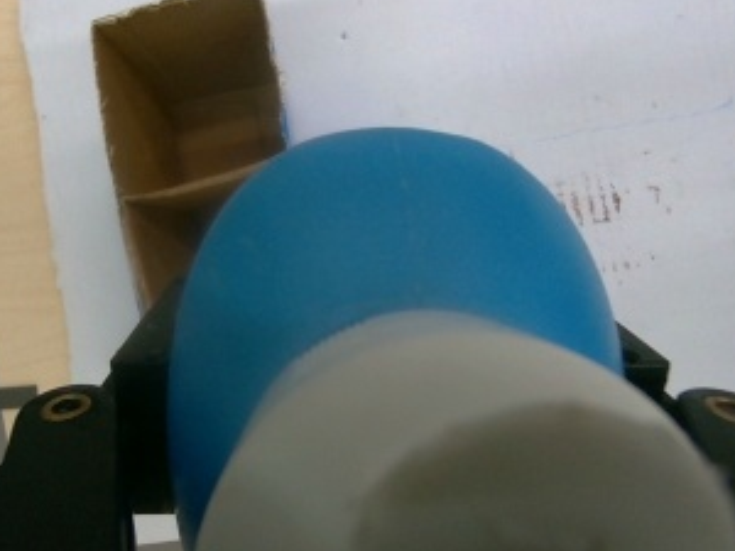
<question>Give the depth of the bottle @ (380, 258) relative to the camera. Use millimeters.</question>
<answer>81 mm</answer>
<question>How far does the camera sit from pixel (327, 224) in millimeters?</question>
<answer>85 mm</answer>
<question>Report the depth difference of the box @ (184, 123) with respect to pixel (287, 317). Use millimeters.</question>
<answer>359 mm</answer>
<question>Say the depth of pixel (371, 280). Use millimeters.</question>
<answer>80 mm</answer>
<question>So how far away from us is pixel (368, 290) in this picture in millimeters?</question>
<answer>79 mm</answer>
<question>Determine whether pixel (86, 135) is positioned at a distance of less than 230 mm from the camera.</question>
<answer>No</answer>
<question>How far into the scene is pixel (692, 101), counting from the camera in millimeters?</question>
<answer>469 mm</answer>
